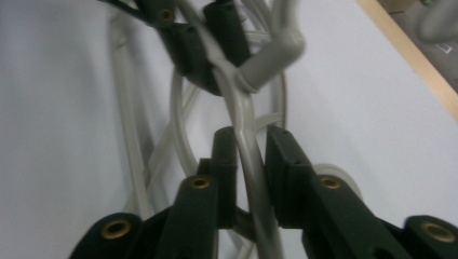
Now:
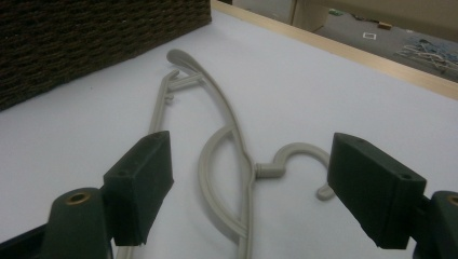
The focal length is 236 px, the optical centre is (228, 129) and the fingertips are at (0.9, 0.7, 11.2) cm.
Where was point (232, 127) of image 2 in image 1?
[279, 119]
